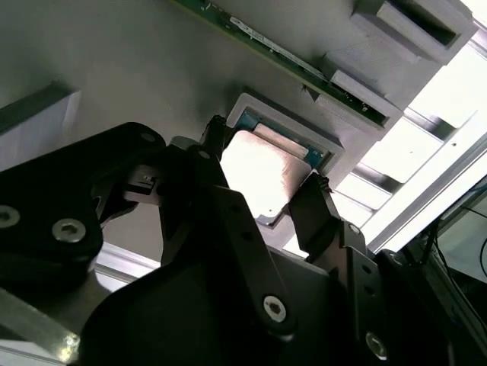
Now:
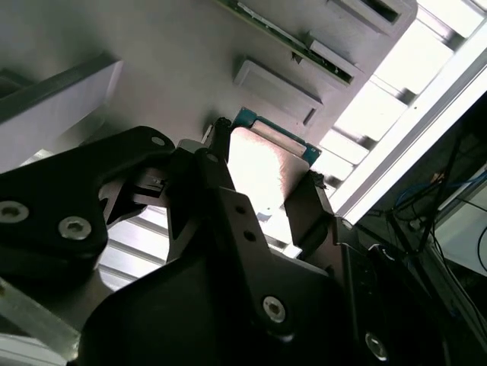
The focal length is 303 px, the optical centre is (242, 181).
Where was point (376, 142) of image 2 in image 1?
[401, 184]
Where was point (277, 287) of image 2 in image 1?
on the gripper
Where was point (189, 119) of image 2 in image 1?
hidden
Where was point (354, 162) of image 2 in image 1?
[373, 206]
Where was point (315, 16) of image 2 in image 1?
[334, 34]
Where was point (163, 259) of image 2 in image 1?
hidden
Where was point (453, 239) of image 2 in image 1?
[456, 247]
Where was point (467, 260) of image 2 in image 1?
[469, 267]
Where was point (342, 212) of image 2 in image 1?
hidden
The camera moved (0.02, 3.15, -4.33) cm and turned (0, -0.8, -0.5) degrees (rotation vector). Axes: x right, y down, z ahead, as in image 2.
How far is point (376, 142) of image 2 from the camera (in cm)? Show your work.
Same point in image 1: (401, 184)
Lens distortion: small
With the camera's turn undone = (401, 184) rotated by (0, 0.8, 0.5) degrees = (406, 185)
Parallax in y = 185 − 142 = 43 px
Pixels from centre = 185 − 181 = 4 px
Depth = (focal length × move down − pixels from centre × move ahead) ÷ parallax = (303 × 3.15 − 4 × (-4.33)) ÷ 43 = (954.45 − (-17.32)) ÷ 43 = 971.77 ÷ 43 = 22.6 cm
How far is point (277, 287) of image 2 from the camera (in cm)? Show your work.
Same point in image 1: it moves with the camera, so can't triangulate
Estimated depth ≈ 6.8 cm
